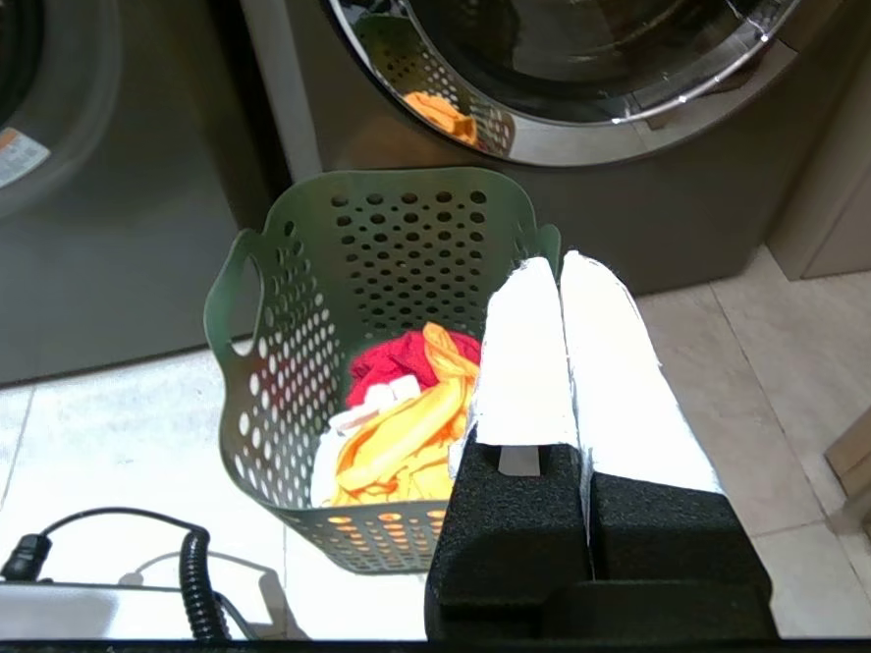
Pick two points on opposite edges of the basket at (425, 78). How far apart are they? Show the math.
Real span ~ 21.2 cm
Opposite edges: (360, 18), (507, 154)
Span in pixels = sqrt((507 - 360)**2 + (154 - 18)**2) = 200 px
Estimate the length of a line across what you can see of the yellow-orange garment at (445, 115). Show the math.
Real span ~ 8.2 cm
Opposite edges: (412, 93), (476, 136)
Span in pixels = sqrt((476 - 412)**2 + (136 - 93)**2) = 77 px
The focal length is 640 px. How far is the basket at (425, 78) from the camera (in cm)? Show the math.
Distance from the camera = focal length * real span / span in pixels = 640 * 21.2 / 200 = 67.8 cm
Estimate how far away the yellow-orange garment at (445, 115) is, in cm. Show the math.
Distance from the camera = focal length * real span / span in pixels = 640 * 8.2 / 77 = 68.2 cm
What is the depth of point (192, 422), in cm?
85.8
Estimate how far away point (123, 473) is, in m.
0.812
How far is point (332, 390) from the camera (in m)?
0.820
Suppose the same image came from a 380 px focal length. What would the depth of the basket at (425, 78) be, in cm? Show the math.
Distance from the camera = focal length * real span / span in pixels = 380 * 21.2 / 200 = 40.3 cm
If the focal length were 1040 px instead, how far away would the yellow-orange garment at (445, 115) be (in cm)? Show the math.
Distance from the camera = focal length * real span / span in pixels = 1040 * 8.2 / 77 = 110.8 cm
